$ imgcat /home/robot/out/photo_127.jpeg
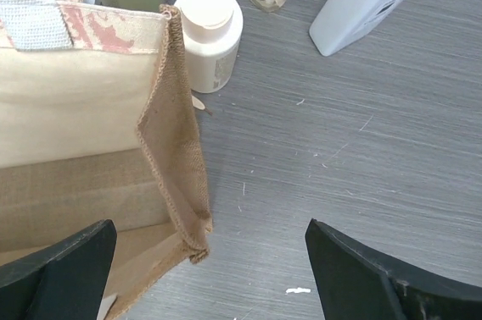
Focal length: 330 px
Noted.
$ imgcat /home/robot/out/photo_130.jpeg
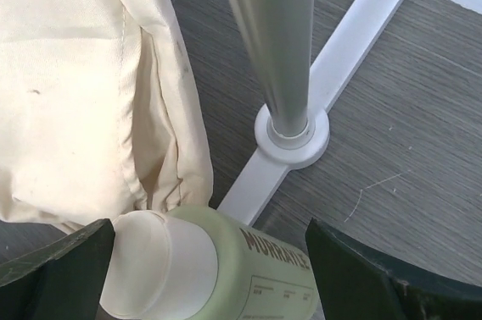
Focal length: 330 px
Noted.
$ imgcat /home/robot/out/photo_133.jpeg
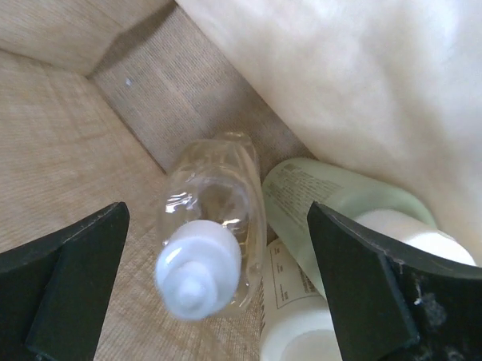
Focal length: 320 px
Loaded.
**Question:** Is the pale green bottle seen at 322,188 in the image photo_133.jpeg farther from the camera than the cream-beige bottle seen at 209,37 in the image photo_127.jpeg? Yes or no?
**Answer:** no

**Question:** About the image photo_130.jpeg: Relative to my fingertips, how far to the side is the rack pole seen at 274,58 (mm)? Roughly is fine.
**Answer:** right 22

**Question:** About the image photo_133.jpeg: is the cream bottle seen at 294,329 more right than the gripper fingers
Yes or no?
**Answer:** yes

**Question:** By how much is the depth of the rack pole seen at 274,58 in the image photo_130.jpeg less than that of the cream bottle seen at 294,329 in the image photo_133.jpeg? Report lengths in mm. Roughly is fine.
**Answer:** 58

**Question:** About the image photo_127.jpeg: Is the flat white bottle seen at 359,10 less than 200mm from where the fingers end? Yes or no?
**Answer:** no

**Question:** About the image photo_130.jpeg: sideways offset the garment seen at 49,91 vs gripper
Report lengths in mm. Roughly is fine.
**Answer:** left 84

